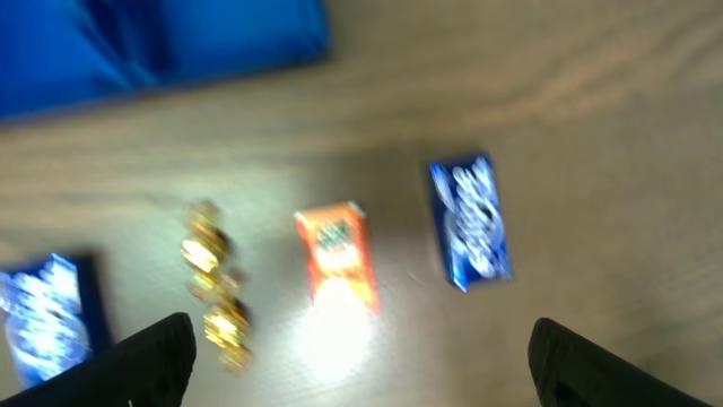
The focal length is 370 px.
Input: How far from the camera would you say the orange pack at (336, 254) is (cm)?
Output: Estimated at 21.5 cm.
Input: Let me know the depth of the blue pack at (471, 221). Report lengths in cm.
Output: About 21.0 cm from the camera.
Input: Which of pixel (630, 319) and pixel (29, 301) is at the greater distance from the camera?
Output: Pixel (630, 319) sits farther back.
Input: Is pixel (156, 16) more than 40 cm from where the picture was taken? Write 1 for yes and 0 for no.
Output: 0
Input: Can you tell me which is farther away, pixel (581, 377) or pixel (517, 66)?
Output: Pixel (517, 66).
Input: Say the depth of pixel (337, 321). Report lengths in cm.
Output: Somewhere near 23.3 cm.
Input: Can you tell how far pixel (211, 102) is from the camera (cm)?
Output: Pixel (211, 102) sits about 22.1 cm away.
